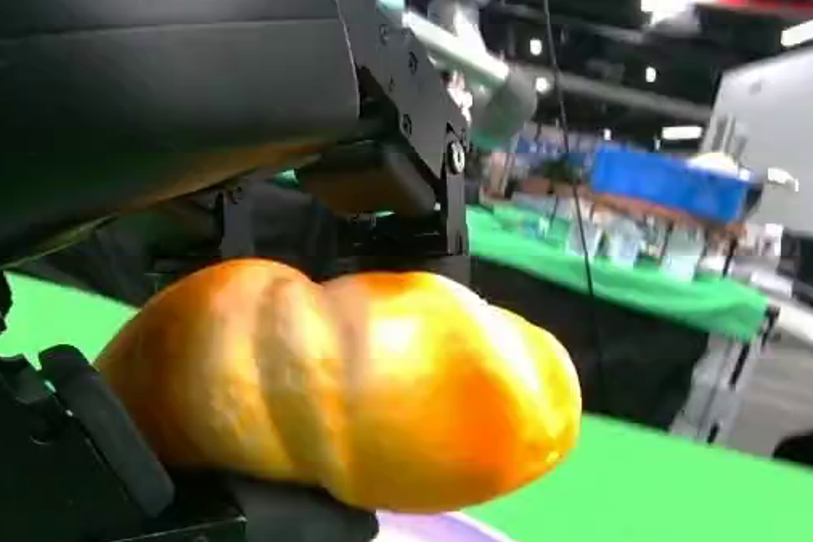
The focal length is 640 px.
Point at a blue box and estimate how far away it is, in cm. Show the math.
Pixel: (646, 177)
Edge pixels: (593, 164), (744, 202)
Size in the image = sqrt((744 - 593)^2 + (202 - 164)^2) = 156 px
Physical size: about 23.4 cm
Depth = focal length * physical size / size in the image = 640 * 23.4 / 156 = 96.0 cm
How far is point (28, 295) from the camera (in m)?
0.535
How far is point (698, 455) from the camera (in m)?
0.482
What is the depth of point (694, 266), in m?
0.977
